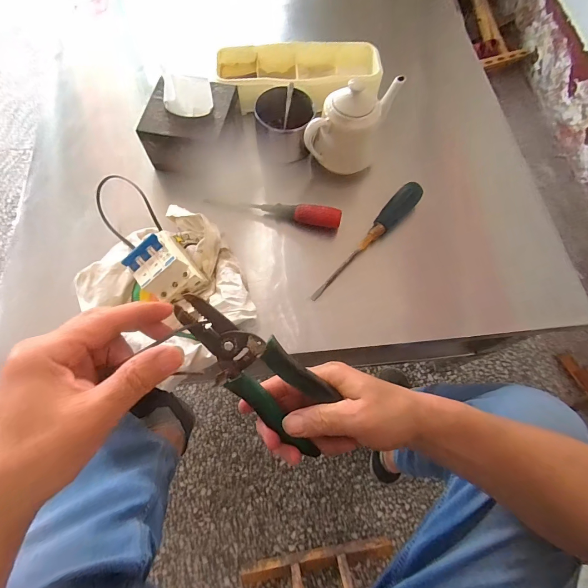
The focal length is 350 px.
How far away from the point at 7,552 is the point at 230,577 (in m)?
0.703

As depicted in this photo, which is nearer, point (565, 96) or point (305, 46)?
point (305, 46)

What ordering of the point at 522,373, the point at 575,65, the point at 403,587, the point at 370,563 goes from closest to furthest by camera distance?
the point at 403,587 → the point at 370,563 → the point at 522,373 → the point at 575,65

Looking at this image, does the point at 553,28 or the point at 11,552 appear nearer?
the point at 11,552

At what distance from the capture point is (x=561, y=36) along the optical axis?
3.827ft

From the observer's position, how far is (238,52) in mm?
576

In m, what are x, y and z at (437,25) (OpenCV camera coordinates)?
(0.438, -0.818, 1.053)

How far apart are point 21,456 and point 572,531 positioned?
425 mm

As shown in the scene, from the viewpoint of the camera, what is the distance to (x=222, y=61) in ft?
1.915

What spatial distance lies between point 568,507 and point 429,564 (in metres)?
0.174

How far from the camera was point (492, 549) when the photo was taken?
359mm

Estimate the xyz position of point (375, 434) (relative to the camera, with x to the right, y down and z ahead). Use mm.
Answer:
(62, 108, 264)

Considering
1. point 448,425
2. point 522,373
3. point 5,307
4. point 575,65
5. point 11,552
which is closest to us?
point 11,552

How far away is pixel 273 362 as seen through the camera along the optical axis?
274mm

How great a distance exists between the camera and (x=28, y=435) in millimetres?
178

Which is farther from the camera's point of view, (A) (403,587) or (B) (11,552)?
(A) (403,587)

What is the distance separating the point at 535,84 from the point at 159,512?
5.729 ft

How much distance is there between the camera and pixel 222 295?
0.422 metres

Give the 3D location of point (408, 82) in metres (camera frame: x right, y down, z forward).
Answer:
(0.421, -0.775, 1.266)

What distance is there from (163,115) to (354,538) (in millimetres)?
884

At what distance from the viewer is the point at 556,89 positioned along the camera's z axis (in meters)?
1.207

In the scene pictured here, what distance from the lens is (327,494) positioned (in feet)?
2.564

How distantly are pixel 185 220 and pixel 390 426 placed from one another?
34.5cm
